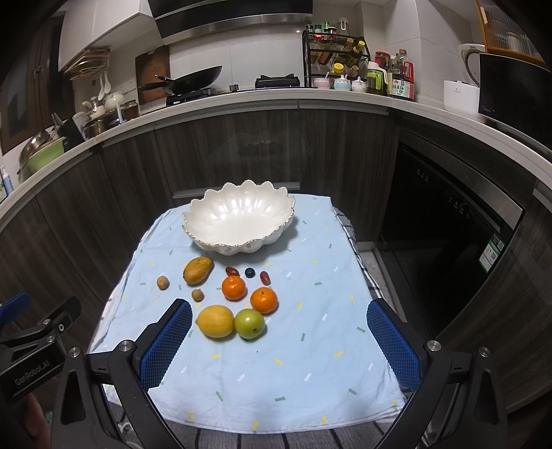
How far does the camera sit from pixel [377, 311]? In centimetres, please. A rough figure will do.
About 9 centimetres.
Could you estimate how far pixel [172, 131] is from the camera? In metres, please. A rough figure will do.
About 0.71 metres.
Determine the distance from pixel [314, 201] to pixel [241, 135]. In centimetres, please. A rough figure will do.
About 39 centimetres.
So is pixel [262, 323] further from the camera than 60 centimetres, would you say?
Nope.
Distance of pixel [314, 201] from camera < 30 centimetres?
Nope.
